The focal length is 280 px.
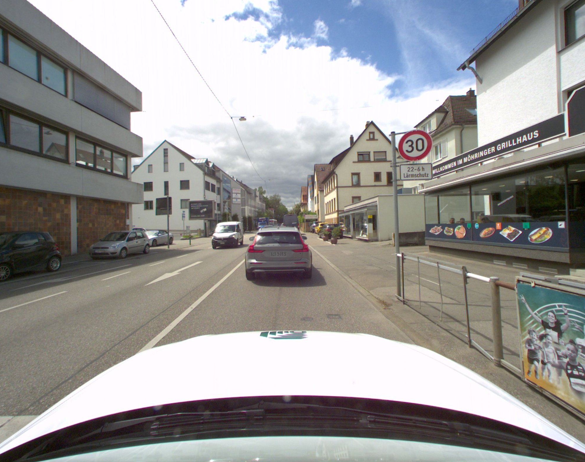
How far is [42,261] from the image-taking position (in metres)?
10.0

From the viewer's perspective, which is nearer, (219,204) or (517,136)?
(517,136)

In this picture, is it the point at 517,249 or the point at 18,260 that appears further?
the point at 18,260

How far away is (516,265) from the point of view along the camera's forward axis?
839cm

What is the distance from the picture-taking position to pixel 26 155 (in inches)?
512

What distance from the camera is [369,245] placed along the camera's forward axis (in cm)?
1746

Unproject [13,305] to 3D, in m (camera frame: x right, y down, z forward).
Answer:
(-5.80, 1.53, 5.67)

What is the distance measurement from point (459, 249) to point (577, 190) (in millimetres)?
4956

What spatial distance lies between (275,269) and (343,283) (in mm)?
1776

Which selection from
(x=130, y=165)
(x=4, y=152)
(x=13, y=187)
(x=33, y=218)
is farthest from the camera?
(x=130, y=165)

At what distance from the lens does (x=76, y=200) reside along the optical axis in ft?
52.4

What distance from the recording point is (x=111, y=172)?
18875 millimetres

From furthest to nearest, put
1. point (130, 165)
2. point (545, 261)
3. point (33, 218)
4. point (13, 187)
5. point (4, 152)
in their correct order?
point (130, 165), point (33, 218), point (13, 187), point (4, 152), point (545, 261)

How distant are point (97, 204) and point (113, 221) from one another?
1.87m

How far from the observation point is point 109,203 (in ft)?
60.9

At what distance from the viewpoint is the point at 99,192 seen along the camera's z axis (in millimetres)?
17007

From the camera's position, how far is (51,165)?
1366 centimetres

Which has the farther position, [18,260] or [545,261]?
[18,260]

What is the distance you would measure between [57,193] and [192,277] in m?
11.6

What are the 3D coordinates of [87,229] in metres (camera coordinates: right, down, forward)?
(-12.54, -0.13, 16.79)

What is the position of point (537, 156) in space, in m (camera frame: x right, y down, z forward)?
(6.05, -1.84, 7.33)

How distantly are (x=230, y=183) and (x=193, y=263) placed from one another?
48986mm

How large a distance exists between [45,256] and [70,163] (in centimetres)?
801
